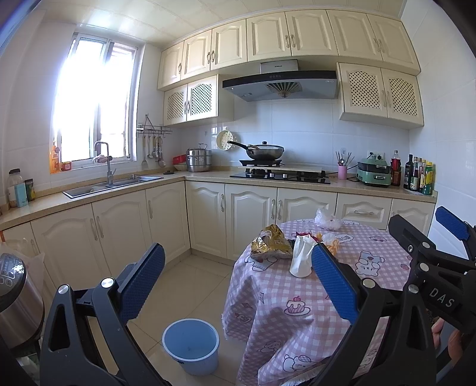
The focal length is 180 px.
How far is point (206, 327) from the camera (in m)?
0.66
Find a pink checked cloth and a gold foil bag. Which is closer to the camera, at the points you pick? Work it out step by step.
Pink checked cloth: at (297, 297), depth ≈ 30.9 cm
Gold foil bag: at (271, 242), depth ≈ 45.0 cm
Comparison: 30.9 < 45.0
Closer: pink checked cloth
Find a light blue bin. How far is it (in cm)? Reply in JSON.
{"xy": [191, 344], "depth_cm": 67.5}
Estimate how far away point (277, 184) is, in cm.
120.7
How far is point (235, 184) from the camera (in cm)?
134.9
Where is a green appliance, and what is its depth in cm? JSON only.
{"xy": [374, 173], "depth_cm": 99.9}
